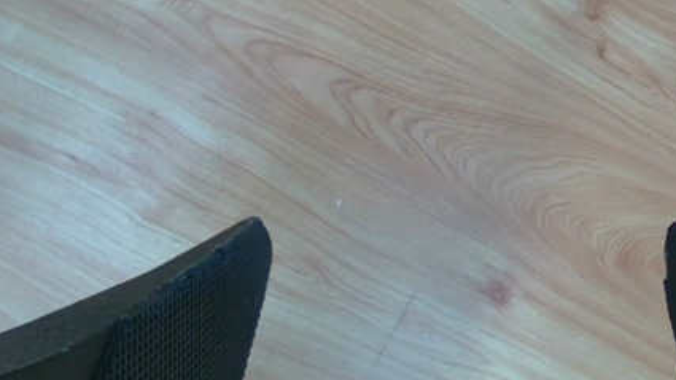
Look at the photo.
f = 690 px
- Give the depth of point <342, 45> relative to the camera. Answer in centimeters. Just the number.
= 33.0
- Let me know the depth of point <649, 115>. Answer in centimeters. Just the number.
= 35.7
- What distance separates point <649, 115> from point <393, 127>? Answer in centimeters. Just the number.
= 14.7
